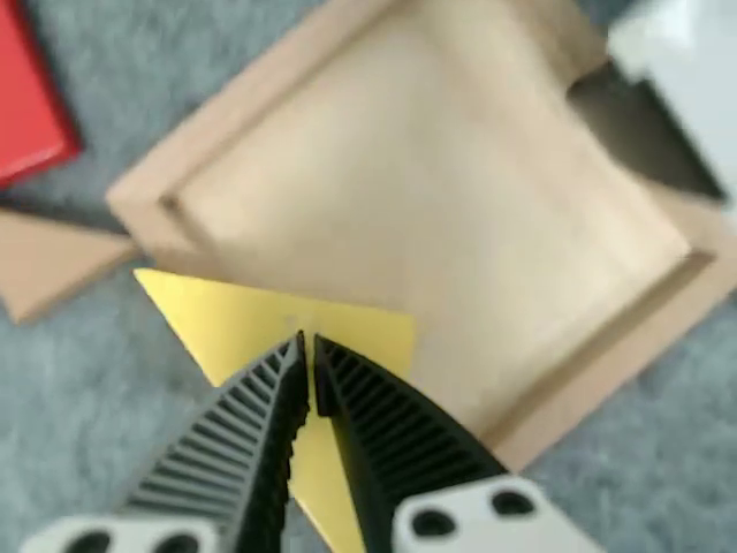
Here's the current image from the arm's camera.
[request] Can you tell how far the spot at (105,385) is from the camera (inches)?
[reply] 5.7 in
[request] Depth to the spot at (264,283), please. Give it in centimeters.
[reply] 14.1 cm
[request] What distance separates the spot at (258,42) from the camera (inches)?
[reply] 5.4 in
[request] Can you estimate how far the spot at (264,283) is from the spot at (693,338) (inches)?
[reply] 4.6 in
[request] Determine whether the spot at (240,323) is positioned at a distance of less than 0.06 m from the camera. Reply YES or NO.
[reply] NO
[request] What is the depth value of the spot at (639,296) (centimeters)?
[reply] 13.9 cm
